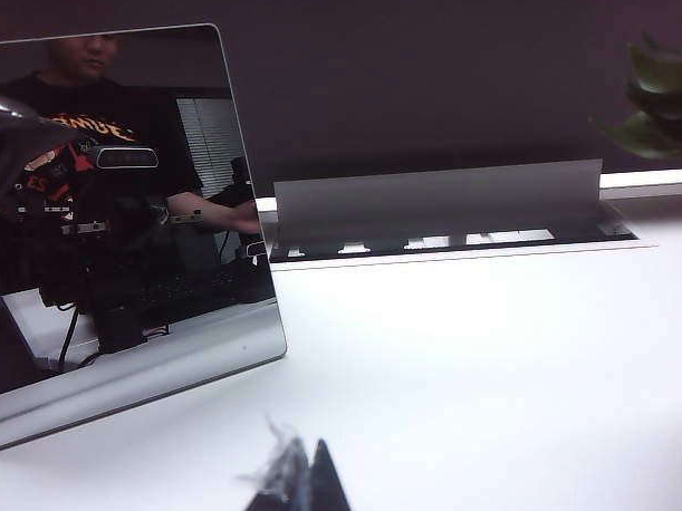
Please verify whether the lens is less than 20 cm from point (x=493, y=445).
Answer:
No
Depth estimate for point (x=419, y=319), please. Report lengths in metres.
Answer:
Approx. 0.420 m
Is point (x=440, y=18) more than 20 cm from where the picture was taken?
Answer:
Yes
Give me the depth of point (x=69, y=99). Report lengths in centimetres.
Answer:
Approx. 30.0 cm
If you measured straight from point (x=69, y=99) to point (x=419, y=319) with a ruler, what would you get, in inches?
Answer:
Approx. 11.4 in
